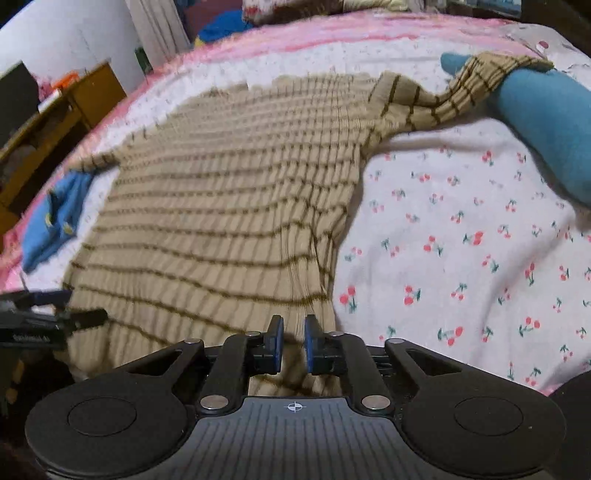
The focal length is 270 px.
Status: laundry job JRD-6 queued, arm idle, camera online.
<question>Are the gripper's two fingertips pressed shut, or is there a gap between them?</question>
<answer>The gripper is slightly open, with a narrow gap between its fingertips.</answer>
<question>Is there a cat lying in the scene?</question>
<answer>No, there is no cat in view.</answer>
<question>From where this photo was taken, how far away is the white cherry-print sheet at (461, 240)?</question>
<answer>7.1 inches.</answer>
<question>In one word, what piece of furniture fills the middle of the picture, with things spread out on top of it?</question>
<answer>Bed</answer>
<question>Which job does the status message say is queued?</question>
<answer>Job JRD-6</answer>
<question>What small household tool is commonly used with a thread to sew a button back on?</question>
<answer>A needle</answer>
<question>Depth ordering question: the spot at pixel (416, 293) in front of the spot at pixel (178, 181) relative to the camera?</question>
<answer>Yes.</answer>
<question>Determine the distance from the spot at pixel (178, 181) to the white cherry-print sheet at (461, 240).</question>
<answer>11.4 inches.</answer>
